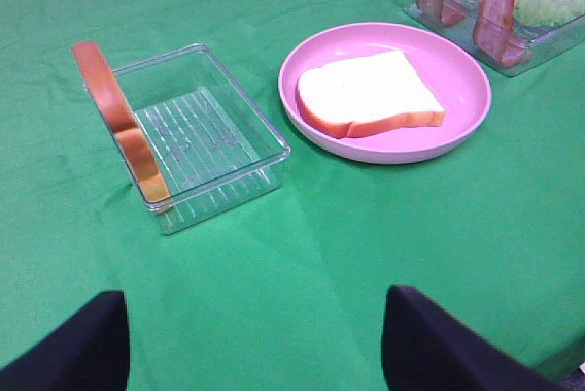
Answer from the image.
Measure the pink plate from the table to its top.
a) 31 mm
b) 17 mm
a
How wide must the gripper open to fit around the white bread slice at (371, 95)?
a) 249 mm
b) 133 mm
b
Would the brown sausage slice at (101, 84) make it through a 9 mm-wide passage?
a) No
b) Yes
a
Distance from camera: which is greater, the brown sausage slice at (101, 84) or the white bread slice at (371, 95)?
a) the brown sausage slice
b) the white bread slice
b
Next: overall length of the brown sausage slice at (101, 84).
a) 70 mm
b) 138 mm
b
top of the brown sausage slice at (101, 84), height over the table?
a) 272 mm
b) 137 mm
b
